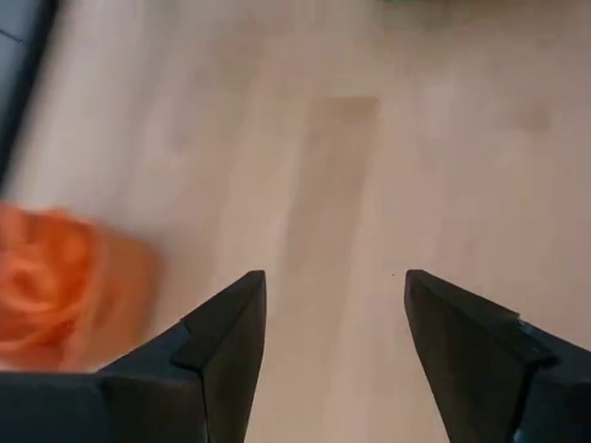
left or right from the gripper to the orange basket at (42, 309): Left
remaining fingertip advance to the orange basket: 13.5 cm
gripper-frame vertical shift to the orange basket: 9.0 cm down
